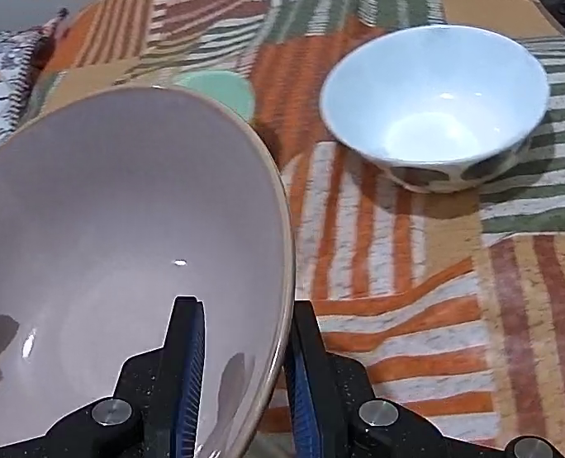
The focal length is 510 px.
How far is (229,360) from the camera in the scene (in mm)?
138

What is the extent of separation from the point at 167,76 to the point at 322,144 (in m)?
0.270

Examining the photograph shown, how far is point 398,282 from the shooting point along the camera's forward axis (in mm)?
272

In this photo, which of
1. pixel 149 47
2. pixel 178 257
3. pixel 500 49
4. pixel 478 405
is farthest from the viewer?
pixel 149 47

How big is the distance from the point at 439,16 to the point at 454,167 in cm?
27.7

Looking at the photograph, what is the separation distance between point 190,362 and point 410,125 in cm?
28.5

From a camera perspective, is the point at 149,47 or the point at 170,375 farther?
the point at 149,47

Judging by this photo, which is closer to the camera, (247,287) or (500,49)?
(247,287)

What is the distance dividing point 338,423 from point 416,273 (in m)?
0.201

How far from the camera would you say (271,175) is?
0.405 ft

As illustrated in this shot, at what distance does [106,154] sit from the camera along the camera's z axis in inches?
6.71

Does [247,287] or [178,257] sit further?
[178,257]

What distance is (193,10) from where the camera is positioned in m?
0.652

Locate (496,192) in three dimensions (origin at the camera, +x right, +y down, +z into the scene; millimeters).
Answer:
(126, -20, 280)

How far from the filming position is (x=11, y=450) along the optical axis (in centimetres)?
7.2

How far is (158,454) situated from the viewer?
7.3 cm

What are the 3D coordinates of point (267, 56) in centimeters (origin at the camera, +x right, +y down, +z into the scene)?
(-1.3, -16.3, 46.6)

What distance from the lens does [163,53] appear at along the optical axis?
0.596 metres

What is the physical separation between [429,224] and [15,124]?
2.208 feet

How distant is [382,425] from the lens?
3.07 inches

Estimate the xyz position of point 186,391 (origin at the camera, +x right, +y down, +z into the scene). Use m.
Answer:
(-0.017, 0.029, 0.087)

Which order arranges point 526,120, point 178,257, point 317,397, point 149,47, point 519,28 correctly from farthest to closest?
point 149,47 → point 519,28 → point 526,120 → point 178,257 → point 317,397

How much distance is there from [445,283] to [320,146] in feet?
0.435
